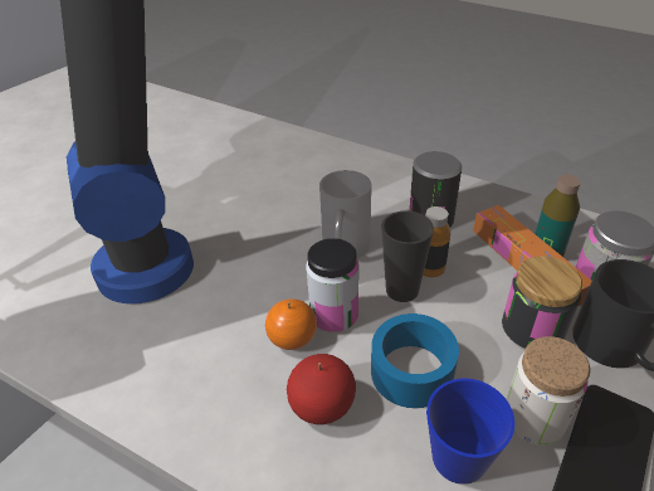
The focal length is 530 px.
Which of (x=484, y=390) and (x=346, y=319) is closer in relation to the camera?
(x=484, y=390)

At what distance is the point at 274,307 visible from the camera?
2.123ft

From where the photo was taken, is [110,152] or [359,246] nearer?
[110,152]

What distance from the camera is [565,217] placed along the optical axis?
2.317ft

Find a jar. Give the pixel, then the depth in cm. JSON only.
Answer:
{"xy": [333, 283], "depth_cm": 61.8}

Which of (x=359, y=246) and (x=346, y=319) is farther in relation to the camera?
(x=359, y=246)

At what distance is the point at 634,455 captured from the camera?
0.52 metres

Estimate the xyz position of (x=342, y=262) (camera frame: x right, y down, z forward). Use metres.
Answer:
(0.019, 0.020, 0.616)

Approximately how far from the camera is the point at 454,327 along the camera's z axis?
26.64 inches

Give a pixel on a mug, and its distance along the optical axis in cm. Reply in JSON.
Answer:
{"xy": [346, 209], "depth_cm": 72.3}

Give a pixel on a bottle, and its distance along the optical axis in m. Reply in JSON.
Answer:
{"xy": [560, 214], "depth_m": 0.706}

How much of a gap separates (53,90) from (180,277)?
75.6cm

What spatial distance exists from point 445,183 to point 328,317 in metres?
0.27

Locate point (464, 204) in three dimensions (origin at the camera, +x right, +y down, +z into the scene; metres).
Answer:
(0.236, -0.069, 0.879)

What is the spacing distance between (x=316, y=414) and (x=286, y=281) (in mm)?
248

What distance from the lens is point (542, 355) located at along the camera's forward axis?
1.664 ft

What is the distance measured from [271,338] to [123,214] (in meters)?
0.23

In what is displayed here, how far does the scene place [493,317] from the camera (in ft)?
2.25

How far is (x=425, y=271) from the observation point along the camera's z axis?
74.5 cm

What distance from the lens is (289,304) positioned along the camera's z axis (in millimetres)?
645

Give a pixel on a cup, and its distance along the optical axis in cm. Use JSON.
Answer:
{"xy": [467, 428], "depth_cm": 55.7}
